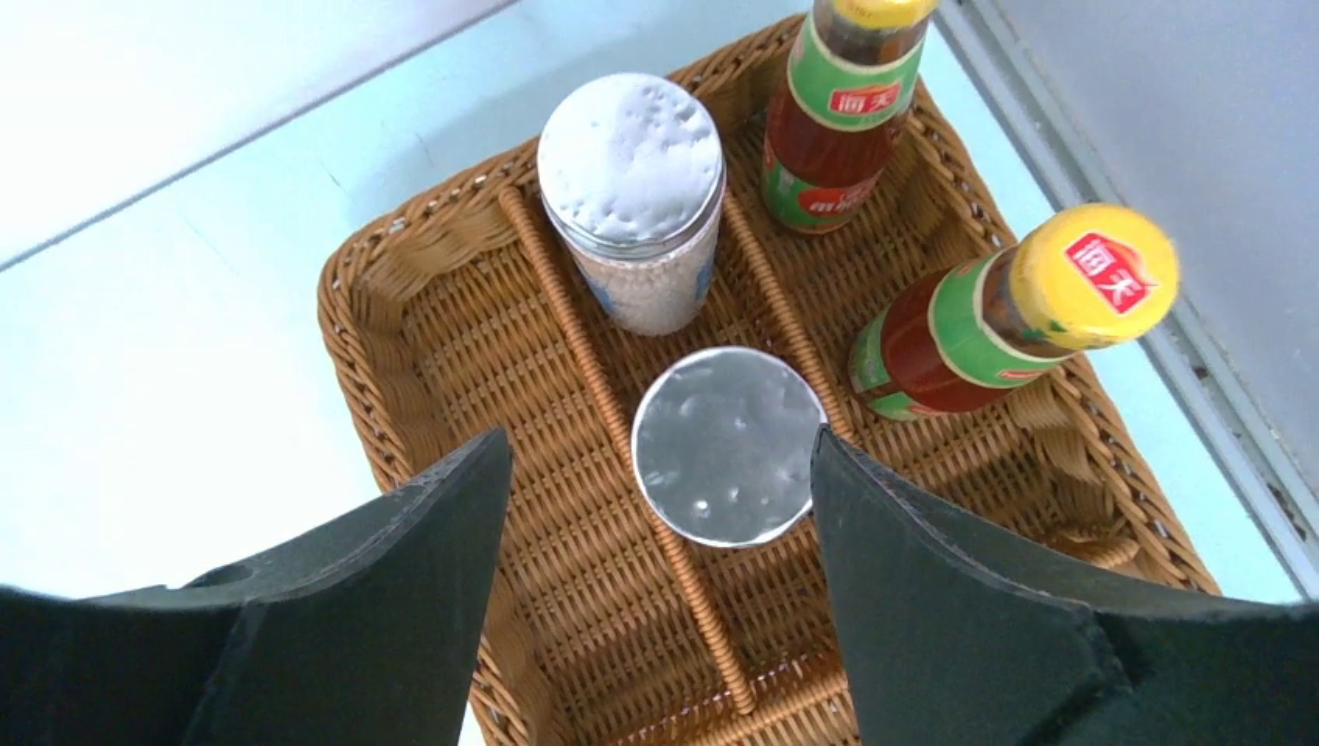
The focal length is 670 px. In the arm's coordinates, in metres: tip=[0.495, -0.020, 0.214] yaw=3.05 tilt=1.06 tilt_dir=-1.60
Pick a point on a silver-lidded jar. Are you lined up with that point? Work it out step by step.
Silver-lidded jar: at (725, 443)
Going straight down, the gripper lands at: (672, 456)
Error right in the picture ≈ 0.015 m
Error up in the picture ≈ 0.003 m
Picture right, in the arm's axes = (cos(yaw), sin(yaw)) = (cos(3.05), sin(3.05)) = (-0.996, 0.091)
Picture up, in the arm's axes = (-sin(yaw), cos(yaw)) = (-0.091, -0.996)
Move = error right × picture right + error up × picture up = 0.015 × (-0.996, 0.091) + 0.003 × (-0.091, -0.996) = (-0.015, -0.002) m
New position = tip + move = (0.495, -0.020) + (-0.015, -0.002) = (0.480, -0.022) m
Length of the move = √((-0.015)² + (-0.002)²) = 0.015 m
Lined up (within 0.02 m)? 0.015 < 0.02, so yes
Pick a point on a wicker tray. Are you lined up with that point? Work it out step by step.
Wicker tray: at (389, 297)
Going straight down, the gripper lands at: (672, 456)
Error right in the picture ≈ -0.154 m
Error up in the picture ≈ 0.084 m
Picture right, in the arm's axes = (cos(yaw), sin(yaw)) = (cos(3.05), sin(3.05)) = (-0.996, 0.091)
Picture up, in the arm's axes = (-sin(yaw), cos(yaw)) = (-0.091, -0.996)
Move = error right × picture right + error up × picture up = -0.154 × (-0.996, 0.091) + 0.084 × (-0.091, -0.996) = (0.146, -0.098) m
New position = tip + move = (0.495, -0.020) + (0.146, -0.098) = (0.641, -0.118) m
Length of the move = √(0.146² + (-0.098)²) = 0.176 m
Lined up (within 0.02 m)? 0.176 ≥ 0.02, so no
